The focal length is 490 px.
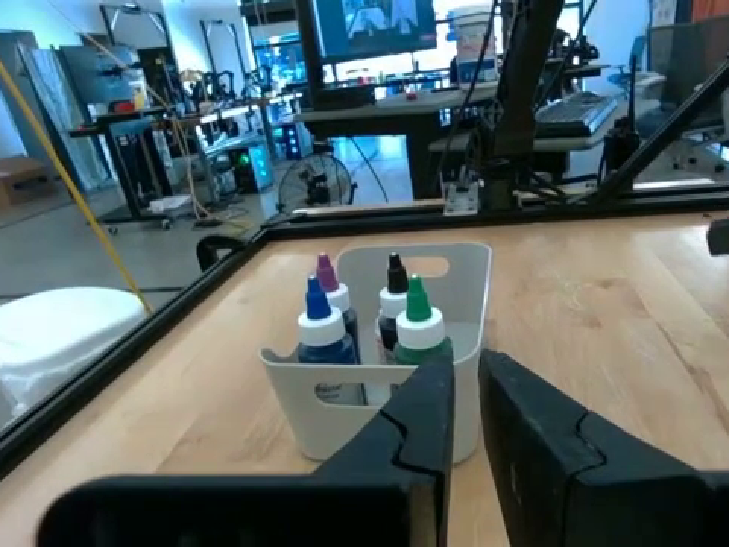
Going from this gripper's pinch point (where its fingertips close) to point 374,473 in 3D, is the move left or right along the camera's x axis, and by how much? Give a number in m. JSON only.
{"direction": "left", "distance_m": 0.020}

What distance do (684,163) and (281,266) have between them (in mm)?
3317

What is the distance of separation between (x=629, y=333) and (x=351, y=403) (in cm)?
25.8

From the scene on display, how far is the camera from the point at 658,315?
42.0cm

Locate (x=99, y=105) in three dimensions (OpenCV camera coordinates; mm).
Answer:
(-1983, -1265, 3923)

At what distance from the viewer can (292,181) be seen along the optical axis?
363.4 centimetres

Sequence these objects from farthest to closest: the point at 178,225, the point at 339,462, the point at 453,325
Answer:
the point at 178,225, the point at 453,325, the point at 339,462

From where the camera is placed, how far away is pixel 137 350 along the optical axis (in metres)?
0.514

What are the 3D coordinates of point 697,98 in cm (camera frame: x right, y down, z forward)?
(43.6, -23.0, 60.0)

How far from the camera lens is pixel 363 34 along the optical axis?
4.212 ft

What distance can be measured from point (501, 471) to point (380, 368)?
0.612ft

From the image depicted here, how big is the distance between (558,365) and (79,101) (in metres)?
4.402

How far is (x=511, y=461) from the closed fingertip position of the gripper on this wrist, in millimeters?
30

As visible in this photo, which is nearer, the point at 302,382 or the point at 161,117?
the point at 302,382

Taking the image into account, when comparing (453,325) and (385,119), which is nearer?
(453,325)

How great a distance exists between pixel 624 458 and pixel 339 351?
244 millimetres

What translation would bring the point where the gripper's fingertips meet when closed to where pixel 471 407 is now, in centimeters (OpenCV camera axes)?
(4.3, 6.0, 18.2)

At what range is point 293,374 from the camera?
291 millimetres

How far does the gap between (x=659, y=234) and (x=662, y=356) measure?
0.288m

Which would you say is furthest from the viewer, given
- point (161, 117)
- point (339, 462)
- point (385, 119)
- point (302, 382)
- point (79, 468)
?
point (161, 117)

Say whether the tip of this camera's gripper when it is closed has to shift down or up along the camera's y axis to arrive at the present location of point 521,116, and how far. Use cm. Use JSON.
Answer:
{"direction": "up", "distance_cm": 22.6}

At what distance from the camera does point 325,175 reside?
3.564 meters

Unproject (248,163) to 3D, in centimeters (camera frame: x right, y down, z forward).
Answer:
(-98.7, -94.8, 437.3)

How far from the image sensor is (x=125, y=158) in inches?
158.72

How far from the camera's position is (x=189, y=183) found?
4189mm

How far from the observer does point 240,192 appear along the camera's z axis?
4516mm

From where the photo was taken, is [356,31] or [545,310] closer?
[545,310]
